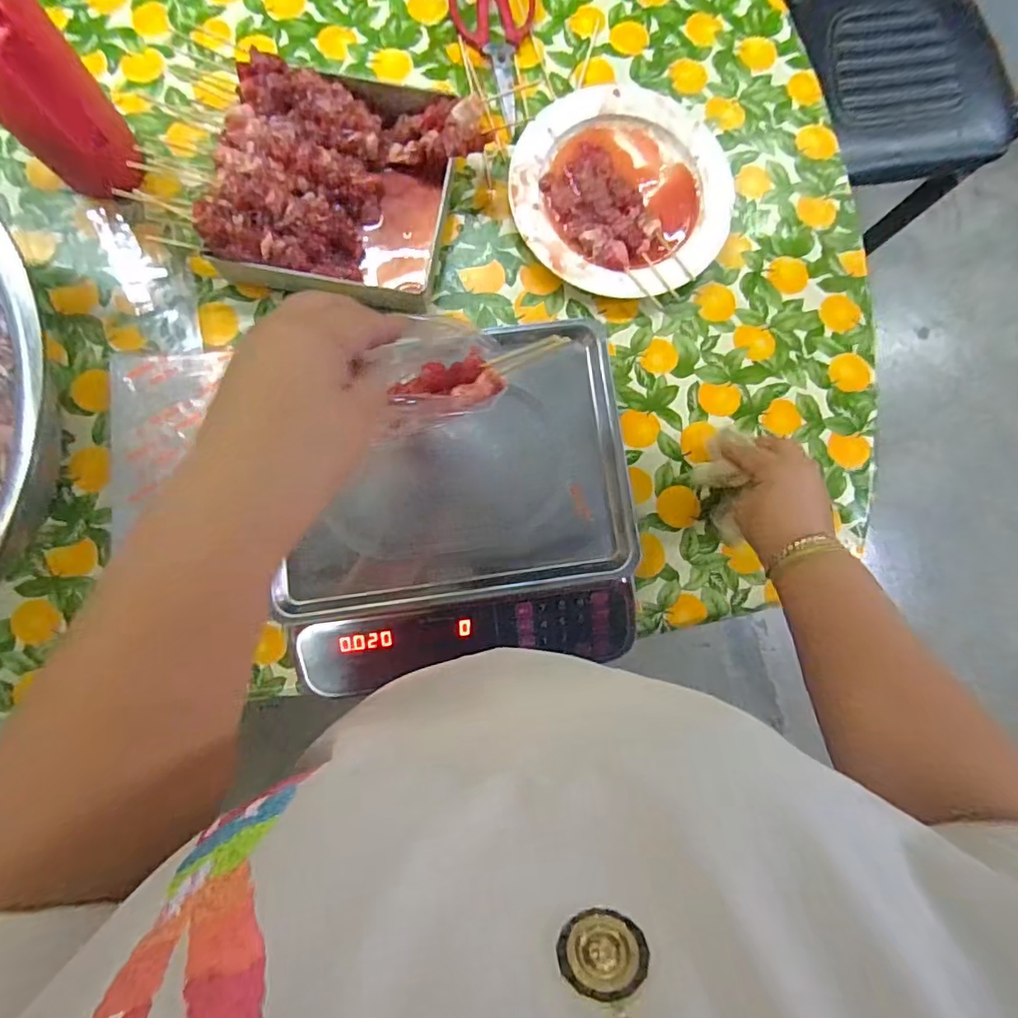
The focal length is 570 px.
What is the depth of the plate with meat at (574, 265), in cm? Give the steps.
Edge pixels: (508, 191), (735, 191)
Actual size ≈ 25.8 cm
Size in the image = 735 - 508 = 227 px
Distance = focal length × actual size / size in the image = 570 × 25.8 / 227 = 64.8 cm
